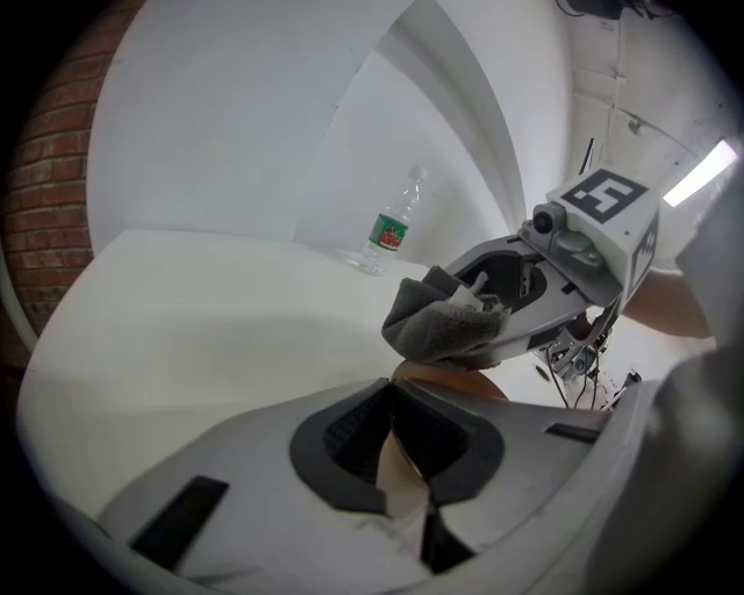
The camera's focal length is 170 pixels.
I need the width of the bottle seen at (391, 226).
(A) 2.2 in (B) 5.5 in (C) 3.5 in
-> (A) 2.2 in
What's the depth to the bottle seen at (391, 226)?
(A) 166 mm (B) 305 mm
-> (B) 305 mm
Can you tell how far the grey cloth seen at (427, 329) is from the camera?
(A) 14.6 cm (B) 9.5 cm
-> (B) 9.5 cm
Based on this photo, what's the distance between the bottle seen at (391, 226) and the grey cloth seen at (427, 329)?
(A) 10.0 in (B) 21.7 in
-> (A) 10.0 in
